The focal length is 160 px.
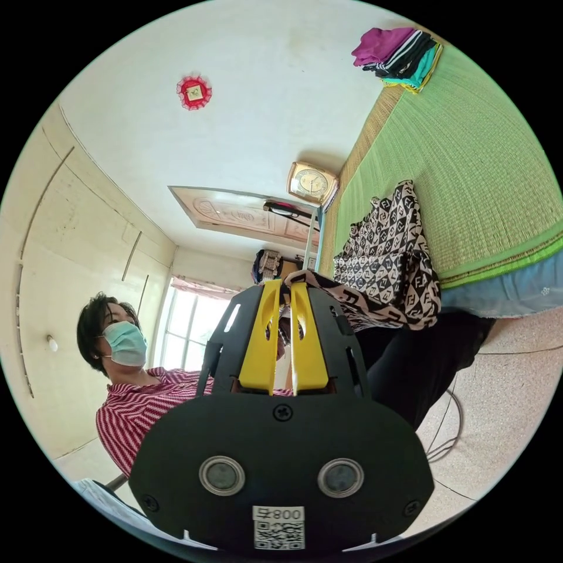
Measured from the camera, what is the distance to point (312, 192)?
1.225m

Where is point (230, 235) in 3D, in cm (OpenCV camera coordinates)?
(-78.6, -85.0, 247.9)

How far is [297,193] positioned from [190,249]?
2.978 m

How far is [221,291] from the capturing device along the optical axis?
10.407 ft

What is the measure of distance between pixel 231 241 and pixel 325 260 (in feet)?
6.780

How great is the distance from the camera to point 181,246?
329.6cm

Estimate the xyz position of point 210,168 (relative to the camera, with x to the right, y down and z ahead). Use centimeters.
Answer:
(-61.8, -107.6, 115.9)

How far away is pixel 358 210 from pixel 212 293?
10.066 ft

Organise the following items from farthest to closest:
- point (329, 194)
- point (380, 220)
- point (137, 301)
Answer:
point (137, 301) → point (329, 194) → point (380, 220)

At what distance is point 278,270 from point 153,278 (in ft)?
8.356

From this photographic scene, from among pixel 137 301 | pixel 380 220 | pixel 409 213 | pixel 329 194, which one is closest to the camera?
pixel 409 213

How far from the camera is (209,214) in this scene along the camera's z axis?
2.087 metres

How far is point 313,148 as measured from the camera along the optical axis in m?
0.855

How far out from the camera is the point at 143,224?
6.988 ft

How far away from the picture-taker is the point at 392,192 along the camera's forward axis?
415 mm

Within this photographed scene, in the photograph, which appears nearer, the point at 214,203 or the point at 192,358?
the point at 214,203

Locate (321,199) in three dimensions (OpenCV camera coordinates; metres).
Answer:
(0.363, -0.771, 1.281)

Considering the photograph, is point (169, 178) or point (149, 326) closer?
point (169, 178)

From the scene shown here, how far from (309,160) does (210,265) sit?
2.911 meters

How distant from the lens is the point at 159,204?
1.793 metres

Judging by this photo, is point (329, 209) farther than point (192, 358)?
No

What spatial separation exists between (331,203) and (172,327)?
3927 mm

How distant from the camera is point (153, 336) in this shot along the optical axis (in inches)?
117.89
